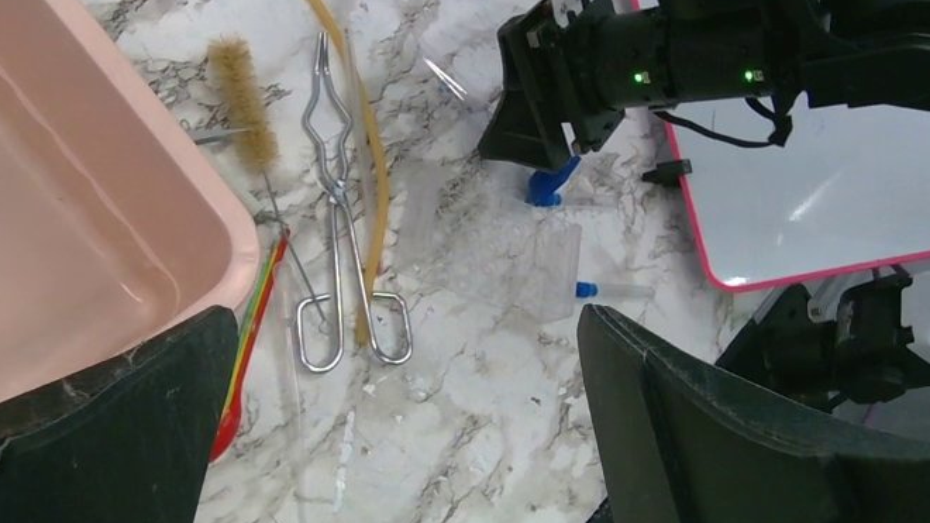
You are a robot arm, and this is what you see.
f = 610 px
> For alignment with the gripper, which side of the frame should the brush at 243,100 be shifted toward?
Right
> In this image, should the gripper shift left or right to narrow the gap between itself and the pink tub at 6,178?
Left
